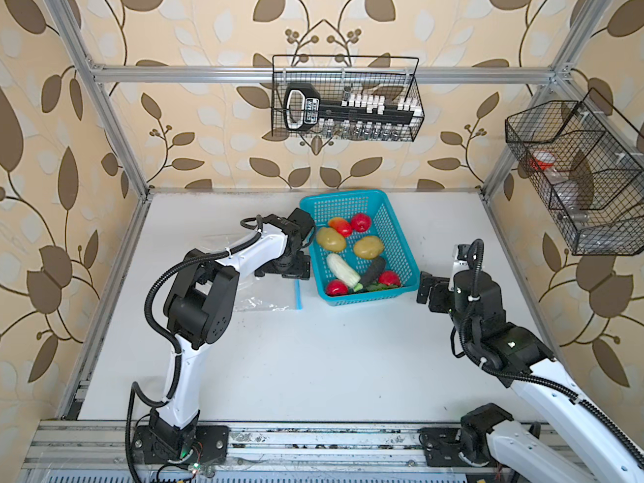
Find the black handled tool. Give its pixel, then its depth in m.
(304, 107), 0.847 m
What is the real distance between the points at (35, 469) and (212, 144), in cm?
88.3
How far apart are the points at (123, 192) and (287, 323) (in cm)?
67.6
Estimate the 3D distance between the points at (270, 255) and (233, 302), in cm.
12.8
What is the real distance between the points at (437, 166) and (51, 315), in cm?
115.1
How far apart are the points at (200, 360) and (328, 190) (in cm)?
79.6
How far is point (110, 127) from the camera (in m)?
1.043
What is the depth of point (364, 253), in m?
1.016
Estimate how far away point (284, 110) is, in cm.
85.3
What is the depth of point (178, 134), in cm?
109.5
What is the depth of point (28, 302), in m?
0.751
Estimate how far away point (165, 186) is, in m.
1.256
